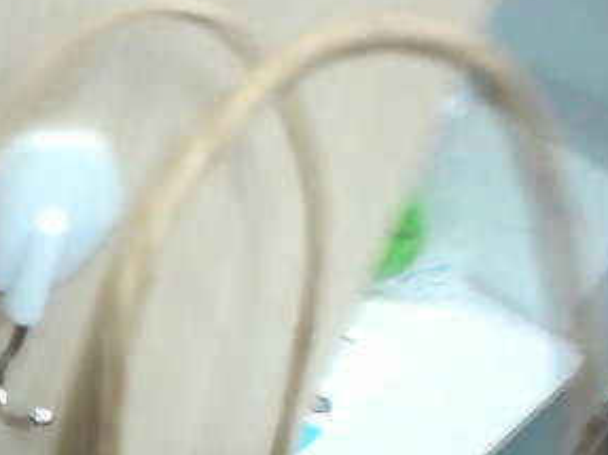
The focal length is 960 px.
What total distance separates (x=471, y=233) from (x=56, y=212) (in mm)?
644

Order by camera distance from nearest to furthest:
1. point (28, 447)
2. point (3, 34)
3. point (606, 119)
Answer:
point (3, 34), point (28, 447), point (606, 119)

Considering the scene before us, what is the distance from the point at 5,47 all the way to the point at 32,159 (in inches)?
0.76

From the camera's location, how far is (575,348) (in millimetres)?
752

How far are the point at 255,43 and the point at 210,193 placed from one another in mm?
30

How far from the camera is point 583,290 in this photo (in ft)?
2.414

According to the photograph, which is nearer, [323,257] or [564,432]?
[323,257]

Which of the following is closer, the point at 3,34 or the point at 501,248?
the point at 3,34

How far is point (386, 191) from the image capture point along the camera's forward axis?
0.240 meters

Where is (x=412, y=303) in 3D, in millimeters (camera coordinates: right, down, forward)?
(80, 57, 728)

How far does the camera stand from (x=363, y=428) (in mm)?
578

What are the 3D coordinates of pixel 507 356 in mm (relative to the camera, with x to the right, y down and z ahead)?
(146, 94, 709)

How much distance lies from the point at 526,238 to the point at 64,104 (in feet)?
2.080

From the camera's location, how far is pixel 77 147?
160mm

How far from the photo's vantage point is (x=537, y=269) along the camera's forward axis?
0.756m

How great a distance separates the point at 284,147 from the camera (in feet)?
0.667

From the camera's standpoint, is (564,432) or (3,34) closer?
(3,34)

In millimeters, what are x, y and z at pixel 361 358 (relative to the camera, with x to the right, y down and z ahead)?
(38, 87, 639)

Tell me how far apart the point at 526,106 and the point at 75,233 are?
615 mm

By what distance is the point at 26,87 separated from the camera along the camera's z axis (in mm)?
149

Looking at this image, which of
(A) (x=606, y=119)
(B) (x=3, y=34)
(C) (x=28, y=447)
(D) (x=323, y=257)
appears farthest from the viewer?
(A) (x=606, y=119)

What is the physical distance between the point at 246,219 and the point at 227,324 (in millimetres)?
28

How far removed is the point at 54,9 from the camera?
147mm
